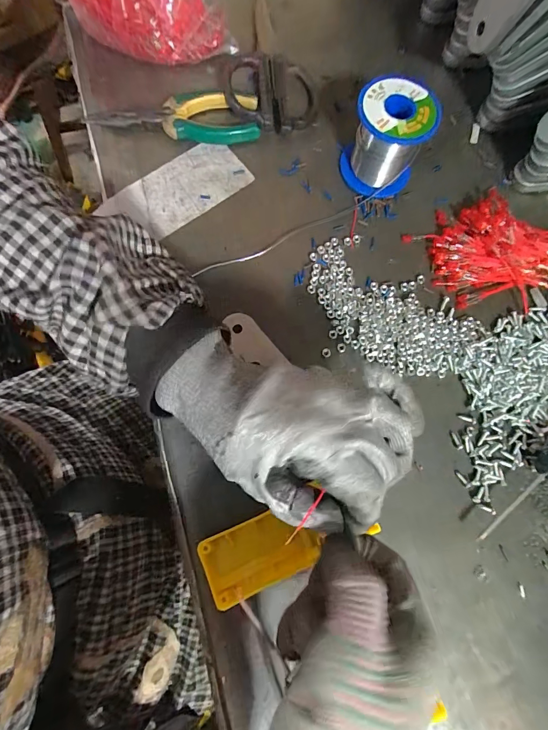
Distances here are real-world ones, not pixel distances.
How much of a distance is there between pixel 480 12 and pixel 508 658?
0.477 meters

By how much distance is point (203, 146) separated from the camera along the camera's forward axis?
13.29 inches

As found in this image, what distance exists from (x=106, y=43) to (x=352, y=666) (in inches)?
20.25

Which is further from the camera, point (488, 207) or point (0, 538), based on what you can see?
point (488, 207)

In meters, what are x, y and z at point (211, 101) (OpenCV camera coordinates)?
(-0.058, -0.243, 0.338)

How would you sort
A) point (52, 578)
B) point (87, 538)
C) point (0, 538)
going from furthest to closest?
point (87, 538) → point (52, 578) → point (0, 538)

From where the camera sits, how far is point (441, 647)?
264mm

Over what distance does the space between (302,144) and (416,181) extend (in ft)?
0.366

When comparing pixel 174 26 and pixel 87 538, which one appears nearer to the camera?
pixel 87 538

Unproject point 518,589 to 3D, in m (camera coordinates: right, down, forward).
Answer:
(0.183, 0.168, 0.273)

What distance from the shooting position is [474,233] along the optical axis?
325mm

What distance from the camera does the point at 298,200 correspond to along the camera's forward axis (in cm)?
32.9

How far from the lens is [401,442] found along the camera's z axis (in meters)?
0.199

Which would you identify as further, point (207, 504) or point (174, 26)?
point (174, 26)

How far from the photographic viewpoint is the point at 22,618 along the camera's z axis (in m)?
0.175

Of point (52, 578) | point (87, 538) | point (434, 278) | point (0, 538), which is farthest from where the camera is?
point (434, 278)

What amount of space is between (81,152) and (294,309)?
138.6 cm

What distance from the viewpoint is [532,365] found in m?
0.306

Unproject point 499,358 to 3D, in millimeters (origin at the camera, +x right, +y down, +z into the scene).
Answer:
(187, -6, 303)

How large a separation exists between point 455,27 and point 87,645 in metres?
0.626

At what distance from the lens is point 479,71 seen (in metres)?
0.395

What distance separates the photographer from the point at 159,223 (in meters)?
0.321

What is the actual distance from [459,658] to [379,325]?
0.253 meters
